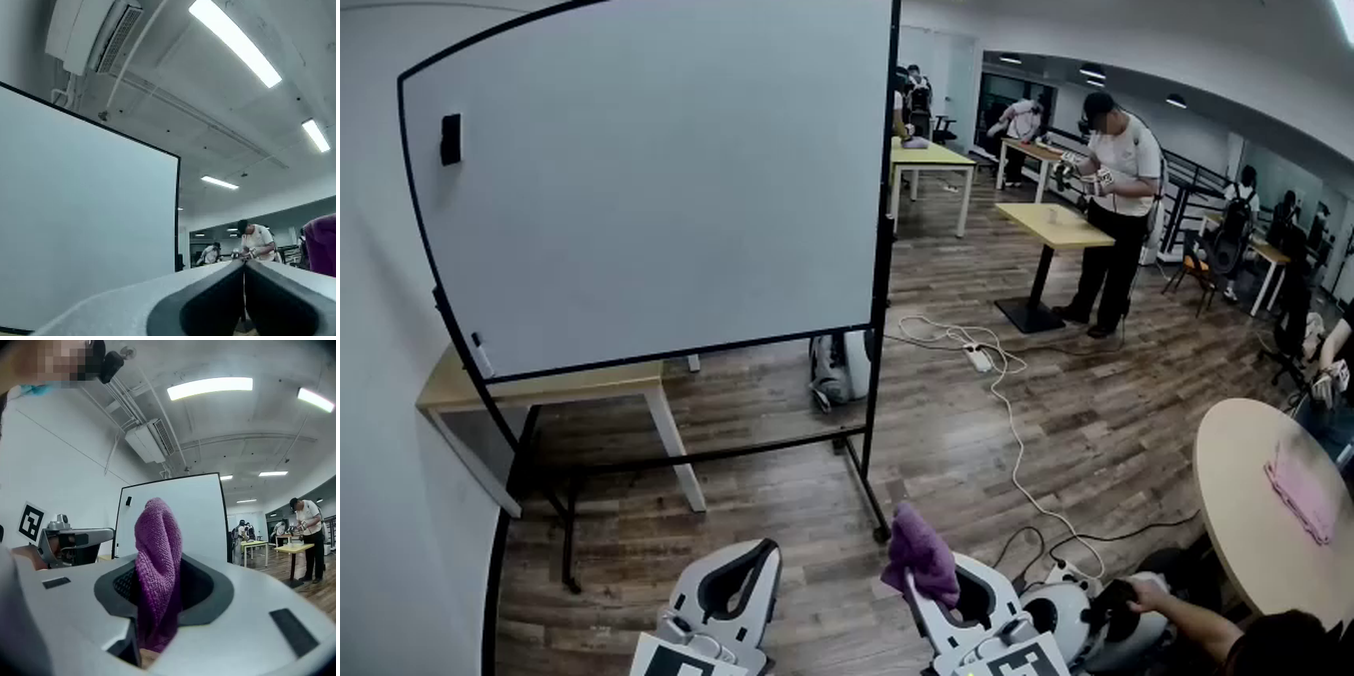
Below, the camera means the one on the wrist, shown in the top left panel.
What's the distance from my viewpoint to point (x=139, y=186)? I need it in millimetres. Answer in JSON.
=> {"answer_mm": 894}
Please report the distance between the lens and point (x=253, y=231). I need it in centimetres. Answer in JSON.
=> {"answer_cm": 208.5}
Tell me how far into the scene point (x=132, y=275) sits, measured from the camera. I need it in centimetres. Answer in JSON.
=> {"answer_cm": 70.6}
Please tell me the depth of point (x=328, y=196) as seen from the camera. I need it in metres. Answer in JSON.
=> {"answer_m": 2.738}
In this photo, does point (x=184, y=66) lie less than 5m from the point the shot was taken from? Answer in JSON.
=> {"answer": true}
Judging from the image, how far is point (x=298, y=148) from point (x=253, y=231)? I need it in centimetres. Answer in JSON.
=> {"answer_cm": 270.0}
